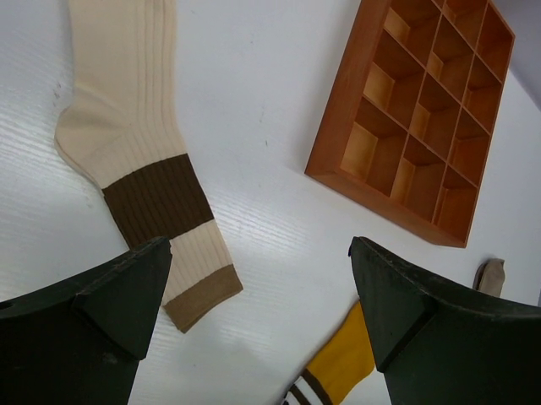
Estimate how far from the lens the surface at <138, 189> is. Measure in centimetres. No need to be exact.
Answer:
Around 27 centimetres
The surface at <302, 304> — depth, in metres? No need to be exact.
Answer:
Around 0.37 metres
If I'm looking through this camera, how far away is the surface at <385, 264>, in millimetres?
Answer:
Around 107 millimetres
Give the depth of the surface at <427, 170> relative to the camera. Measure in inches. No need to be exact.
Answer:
Around 17 inches
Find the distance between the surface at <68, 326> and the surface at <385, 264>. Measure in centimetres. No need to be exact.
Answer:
Around 9 centimetres
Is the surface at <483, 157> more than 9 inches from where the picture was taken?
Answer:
Yes
